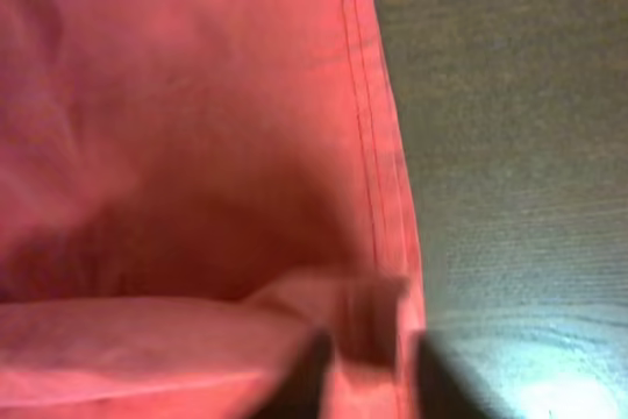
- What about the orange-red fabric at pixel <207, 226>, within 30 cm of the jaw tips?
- Yes
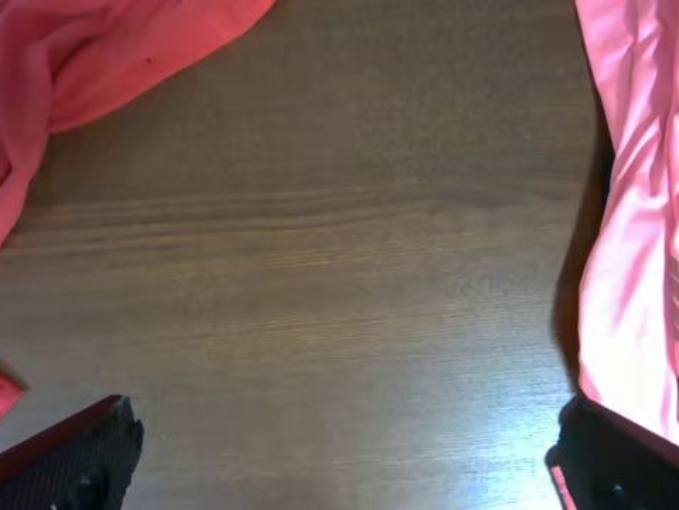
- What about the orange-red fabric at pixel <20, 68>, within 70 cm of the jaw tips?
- Yes
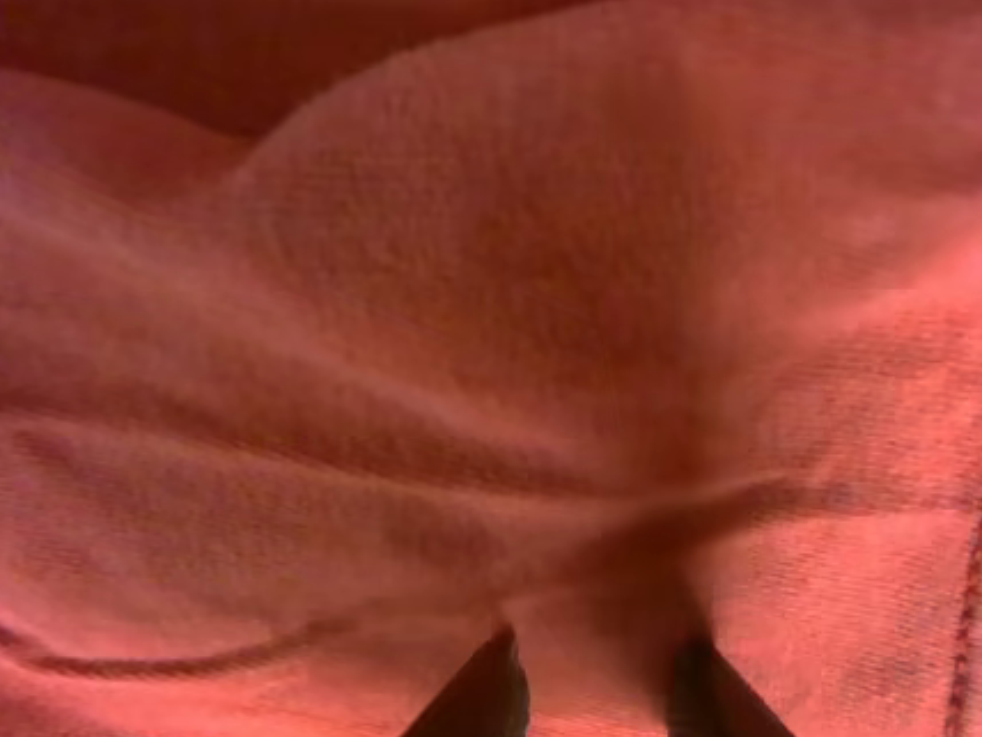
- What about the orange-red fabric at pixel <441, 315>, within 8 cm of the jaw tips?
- Yes
